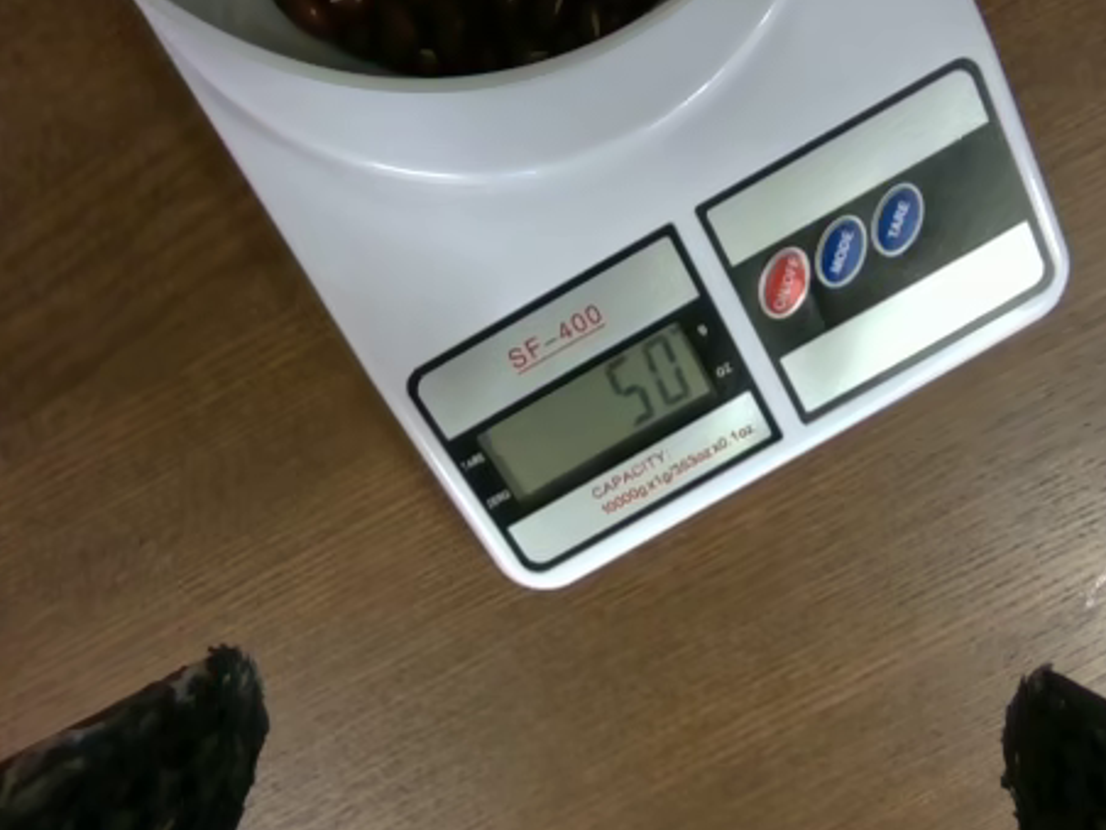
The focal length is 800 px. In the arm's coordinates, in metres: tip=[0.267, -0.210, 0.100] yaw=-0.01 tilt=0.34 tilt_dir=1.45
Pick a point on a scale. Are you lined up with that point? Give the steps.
Scale: at (578, 258)
Spot straight below the gripper: (630, 525)
Error right in the picture ≈ -0.012 m
Error up in the picture ≈ 0.061 m
Picture right, in the arm's axes = (cos(yaw), sin(yaw)) = (cos(-0.01), sin(-0.01)) = (1.000, -0.010)
Picture up, in the arm's axes = (-sin(yaw), cos(yaw)) = (0.010, 1.000)
Move = error right · picture right + error up · picture up = -0.012 · (1.000, -0.010) + 0.061 · (0.010, 1.000) = (-0.011, 0.061) m
Target = tip + move = (0.267, -0.210) + (-0.011, 0.061) = (0.256, -0.149) m
Length of the move = √((-0.011)² + 0.061²) = 0.062 m
Lined up (within 0.02 m)? 0.062 ≥ 0.02, so no
